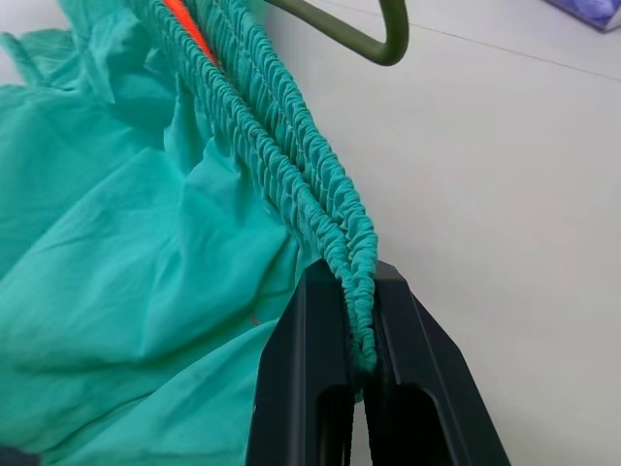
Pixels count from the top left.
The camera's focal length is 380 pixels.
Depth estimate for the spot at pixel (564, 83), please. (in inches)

11.7 in

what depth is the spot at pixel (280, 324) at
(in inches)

2.6 in

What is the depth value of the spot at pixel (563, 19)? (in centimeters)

34.2 cm

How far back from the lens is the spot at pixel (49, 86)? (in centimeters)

20.3 cm

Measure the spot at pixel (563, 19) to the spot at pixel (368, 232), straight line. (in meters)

0.392 m

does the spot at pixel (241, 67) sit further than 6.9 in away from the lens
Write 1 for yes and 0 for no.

0

